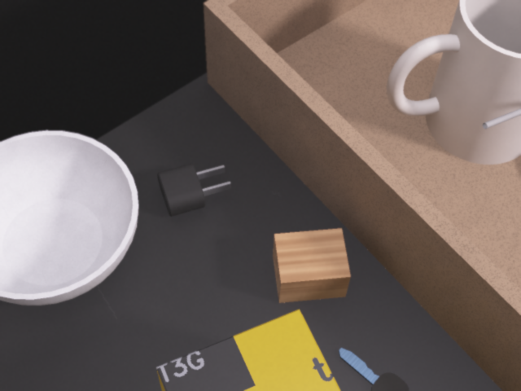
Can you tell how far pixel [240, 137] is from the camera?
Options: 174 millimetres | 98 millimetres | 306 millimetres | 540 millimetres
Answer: 540 millimetres
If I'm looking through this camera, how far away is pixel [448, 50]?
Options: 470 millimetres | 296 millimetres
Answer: 470 millimetres
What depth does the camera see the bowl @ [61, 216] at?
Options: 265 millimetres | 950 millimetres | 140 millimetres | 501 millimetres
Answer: 501 millimetres
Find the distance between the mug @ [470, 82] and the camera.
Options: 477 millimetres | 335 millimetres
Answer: 477 millimetres
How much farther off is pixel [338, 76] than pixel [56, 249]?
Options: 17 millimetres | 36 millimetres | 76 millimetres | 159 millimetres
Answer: 76 millimetres
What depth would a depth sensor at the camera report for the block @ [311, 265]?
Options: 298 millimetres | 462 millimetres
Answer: 462 millimetres
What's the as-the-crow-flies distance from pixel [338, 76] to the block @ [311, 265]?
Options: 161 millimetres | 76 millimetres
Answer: 161 millimetres
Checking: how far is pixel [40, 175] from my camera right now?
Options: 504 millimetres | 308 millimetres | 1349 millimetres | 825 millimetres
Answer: 504 millimetres
